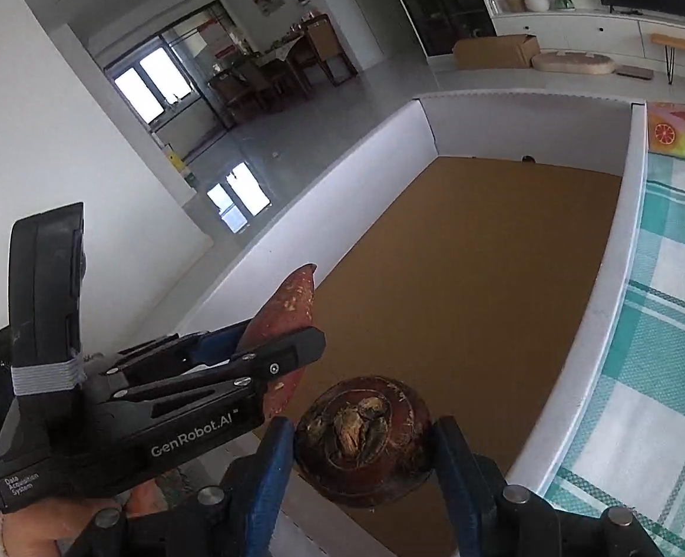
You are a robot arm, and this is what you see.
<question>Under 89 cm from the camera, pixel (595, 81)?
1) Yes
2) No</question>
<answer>2)</answer>
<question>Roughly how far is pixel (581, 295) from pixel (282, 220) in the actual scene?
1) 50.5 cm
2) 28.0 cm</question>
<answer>2)</answer>
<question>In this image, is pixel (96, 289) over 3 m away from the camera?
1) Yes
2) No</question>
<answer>2)</answer>
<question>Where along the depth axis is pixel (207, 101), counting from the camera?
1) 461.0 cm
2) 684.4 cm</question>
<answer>1)</answer>
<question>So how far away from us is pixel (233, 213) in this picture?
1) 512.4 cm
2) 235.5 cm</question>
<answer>2)</answer>
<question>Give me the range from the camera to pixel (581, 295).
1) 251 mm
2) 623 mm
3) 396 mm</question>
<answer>1)</answer>
